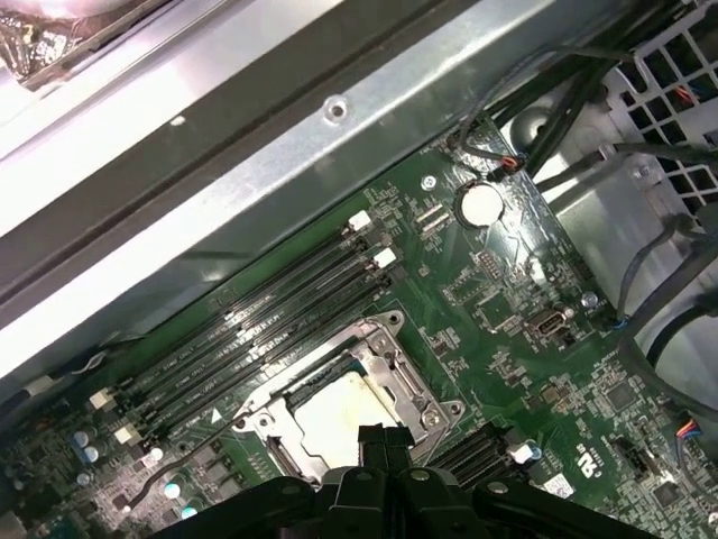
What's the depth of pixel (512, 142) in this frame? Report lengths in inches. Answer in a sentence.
From where the picture was taken, pixel (512, 142) is about 9.5 in away.
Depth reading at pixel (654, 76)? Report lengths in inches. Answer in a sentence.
The estimated depth of pixel (654, 76) from the camera is 7.9 in.
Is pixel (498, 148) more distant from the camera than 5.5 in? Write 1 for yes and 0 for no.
1
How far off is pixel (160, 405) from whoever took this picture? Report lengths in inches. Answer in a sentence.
Pixel (160, 405) is at a depth of 8.8 in.
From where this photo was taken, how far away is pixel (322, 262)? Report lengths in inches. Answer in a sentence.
The estimated depth of pixel (322, 262) from the camera is 8.7 in.
